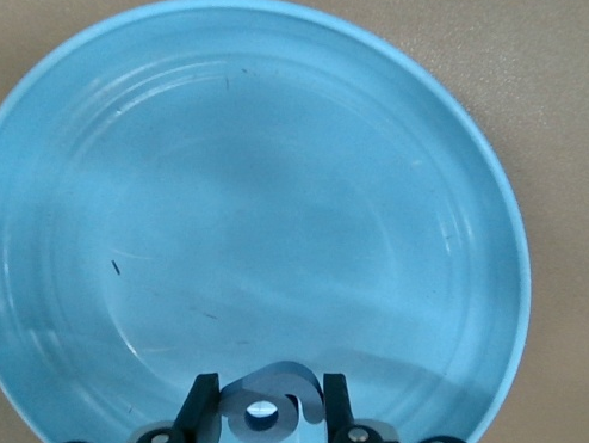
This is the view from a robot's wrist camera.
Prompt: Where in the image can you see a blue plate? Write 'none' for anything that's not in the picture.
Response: (97, 183)

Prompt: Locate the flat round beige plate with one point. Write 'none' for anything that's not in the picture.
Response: none

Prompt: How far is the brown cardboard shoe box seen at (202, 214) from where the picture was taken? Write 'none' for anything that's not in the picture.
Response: none

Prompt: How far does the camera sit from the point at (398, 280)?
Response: about 16.9 cm

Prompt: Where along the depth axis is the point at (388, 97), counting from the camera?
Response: about 14.5 cm

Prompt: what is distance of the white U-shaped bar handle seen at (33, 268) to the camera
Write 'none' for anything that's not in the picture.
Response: none

